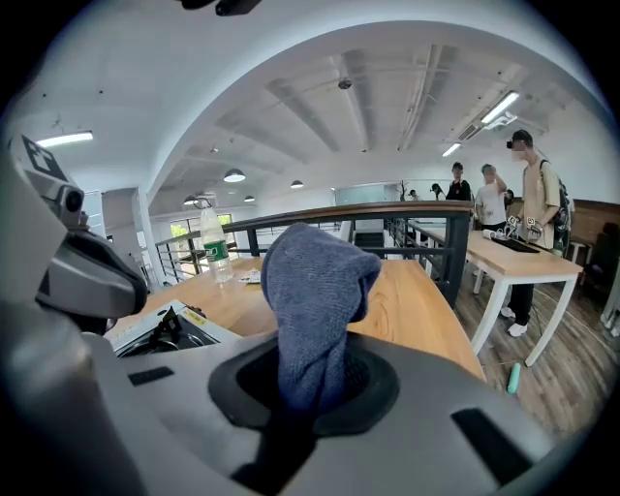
farther one between point (336, 138) and point (323, 170): point (323, 170)
d(point (177, 193), point (336, 138)): 19.0 ft
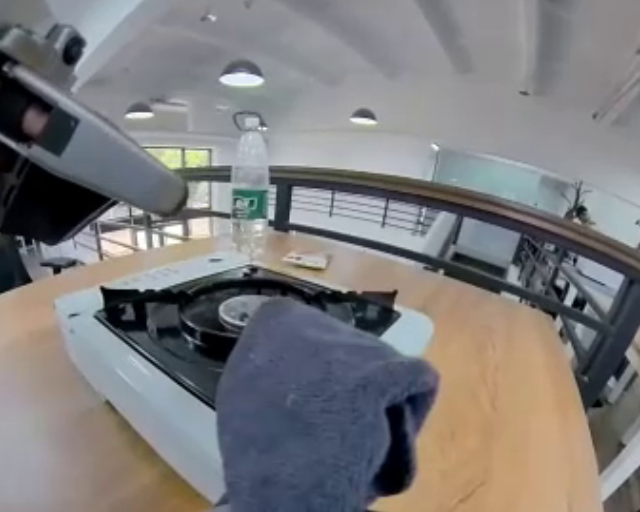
farther one between point (151, 166) and point (235, 421): point (151, 166)
d(point (372, 195), point (477, 345)): 2.2 ft
